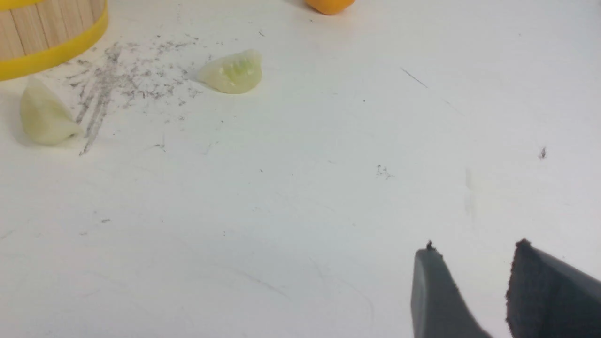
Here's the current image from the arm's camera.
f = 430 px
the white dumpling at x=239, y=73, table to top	22 millimetres.
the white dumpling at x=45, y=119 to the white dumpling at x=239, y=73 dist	144 millimetres.
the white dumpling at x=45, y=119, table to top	24 millimetres.
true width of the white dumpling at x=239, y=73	31 millimetres.
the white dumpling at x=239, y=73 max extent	48 millimetres.
